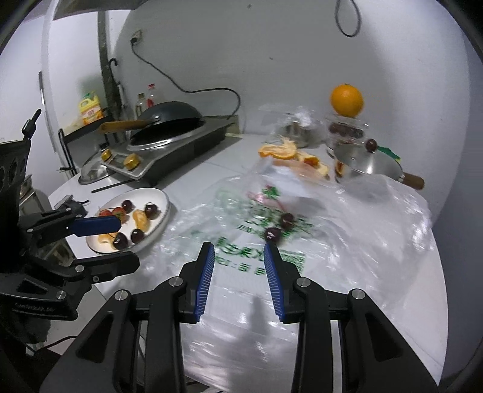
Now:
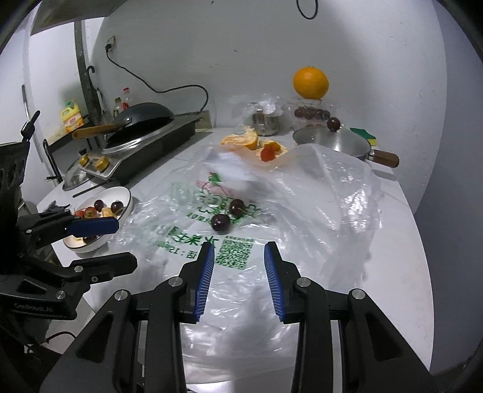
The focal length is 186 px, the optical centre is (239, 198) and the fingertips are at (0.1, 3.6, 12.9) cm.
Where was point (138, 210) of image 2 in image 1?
[180, 217]
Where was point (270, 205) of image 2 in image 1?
[322, 221]
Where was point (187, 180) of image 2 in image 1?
[238, 190]
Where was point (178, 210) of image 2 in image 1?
[225, 220]
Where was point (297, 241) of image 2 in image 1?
[349, 258]
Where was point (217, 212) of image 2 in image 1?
[265, 225]
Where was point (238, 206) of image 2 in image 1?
[289, 220]
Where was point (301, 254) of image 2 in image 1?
[353, 271]
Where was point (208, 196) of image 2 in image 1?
[255, 207]
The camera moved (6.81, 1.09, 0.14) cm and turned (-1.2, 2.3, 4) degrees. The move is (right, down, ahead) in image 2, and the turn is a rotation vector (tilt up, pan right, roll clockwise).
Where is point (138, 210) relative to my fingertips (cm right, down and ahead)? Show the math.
In image 1: (180, 217)
Lens distortion: too large to triangulate
Depth by eye ≈ 29.1 cm
Right of the camera ≈ -17.6 cm
Down from the camera ≈ 2.2 cm
Offset = (right, down, depth) - fingertips = (-17.6, 2.2, 29.1) - (0.1, 3.6, 12.9) = (-17.7, -1.4, 16.2) cm
Between the fingers? no
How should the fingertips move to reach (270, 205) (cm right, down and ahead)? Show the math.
In image 1: (322, 221)
Lens distortion: too large to triangulate
Depth by eye ≈ 25.4 cm
Right of the camera ≈ 4.4 cm
Down from the camera ≈ 1.0 cm
Offset = (right, down, depth) - fingertips = (4.4, 1.0, 25.4) - (0.1, 3.6, 12.9) = (4.3, -2.6, 12.5) cm
Between the fingers? no
